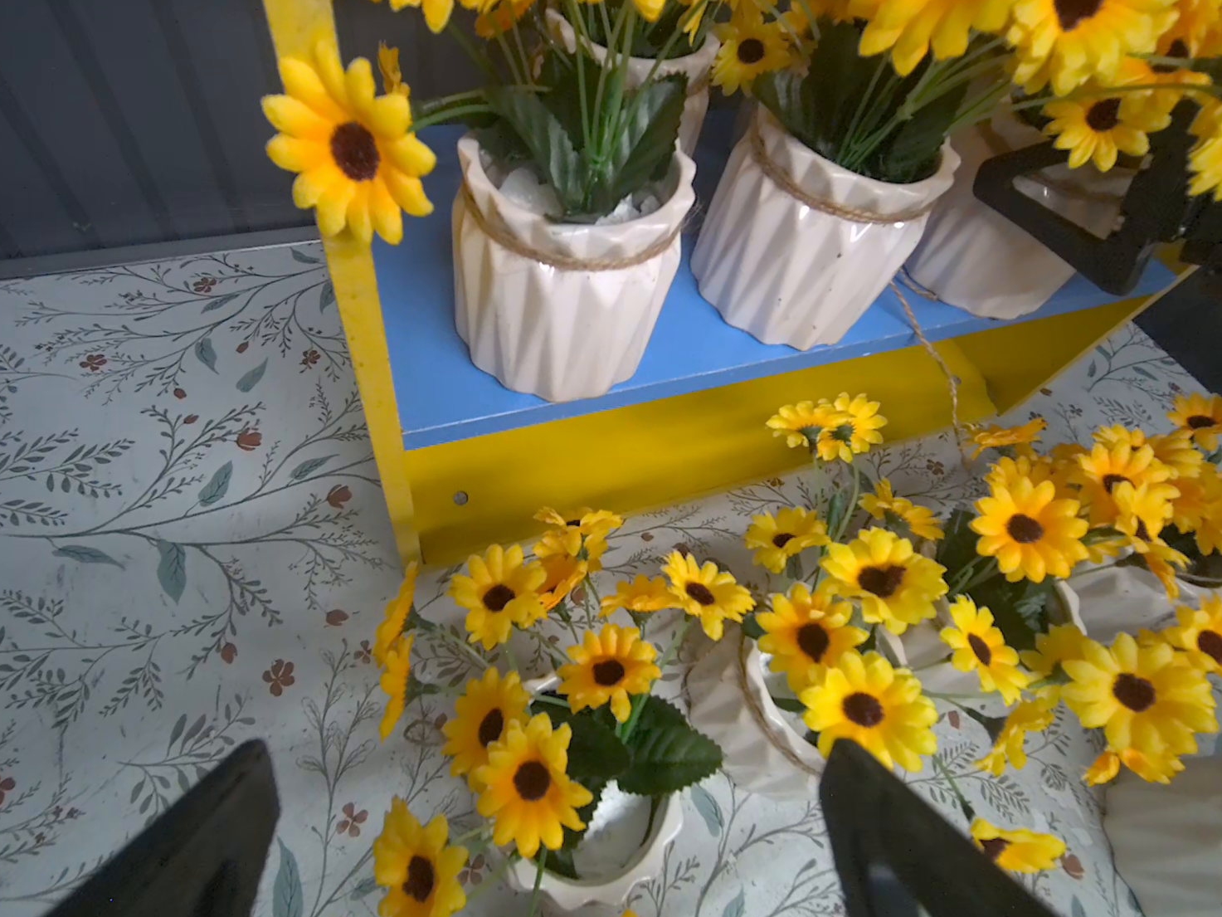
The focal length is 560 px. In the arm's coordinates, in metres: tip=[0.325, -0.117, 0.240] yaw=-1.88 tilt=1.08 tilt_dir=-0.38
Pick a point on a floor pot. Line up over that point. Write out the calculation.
Floor pot: pixel (600, 851)
Where the gripper would land: (506, 812)
Offset right in the image ≈ 0.044 m
Offset up in the image ≈ -0.008 m
Image right, in the arm's axes = (cos(yaw), sin(yaw)) = (cos(-1.88), sin(-1.88)) = (-0.304, -0.953)
Image up, in the arm's axes = (-sin(yaw), cos(yaw)) = (0.953, -0.304)
Move = offset right * image right + offset up * image up = 0.044 * (-0.304, -0.953) + (-0.008) * (0.953, -0.304) = (-0.021, -0.039) m
New position = tip + move = (0.325, -0.117) + (-0.021, -0.039) = (0.304, -0.156) m
Distance to move = sqrt((-0.021)^2 + (-0.039)^2) = 0.044 m
Lined up to begin with (within 0.02 m)? 0.044 >= 0.02, so no
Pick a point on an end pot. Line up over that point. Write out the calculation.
End pot: pixel (550, 288)
Where the gripper would land: (506, 812)
Offset right in the image ≈ 0.005 m
Offset up in the image ≈ 0.138 m
Image right, in the arm's axes = (cos(yaw), sin(yaw)) = (cos(-1.88), sin(-1.88)) = (-0.304, -0.953)
Image up, in the arm's axes = (-sin(yaw), cos(yaw)) = (0.953, -0.304)
Move = offset right * image right + offset up * image up = 0.005 * (-0.304, -0.953) + 0.138 * (0.953, -0.304) = (0.130, -0.047) m
New position = tip + move = (0.325, -0.117) + (0.130, -0.047) = (0.455, -0.164) m
Distance to move = sqrt(0.130^2 + (-0.047)^2) = 0.138 m
Lined up to begin with (within 0.02 m)? 0.138 >= 0.02, so no
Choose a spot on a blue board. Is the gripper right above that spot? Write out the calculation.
Blue board: pixel (438, 341)
Where the gripper would land: (506, 812)
Offset right in the image ≈ -0.037 m
Offset up in the image ≈ 0.166 m
Image right, in the arm's axes = (cos(yaw), sin(yaw)) = (cos(-1.88), sin(-1.88)) = (-0.304, -0.953)
Image up, in the arm's axes = (-sin(yaw), cos(yaw)) = (0.953, -0.304)
Move = offset right * image right + offset up * image up = -0.037 * (-0.304, -0.953) + 0.166 * (0.953, -0.304) = (0.169, -0.015) m
New position = tip + move = (0.325, -0.117) + (0.169, -0.015) = (0.494, -0.132) m
Distance to move = sqrt(0.169^2 + (-0.015)^2) = 0.170 m
Lined up (within 0.02 m)? 0.170 >= 0.02, so no
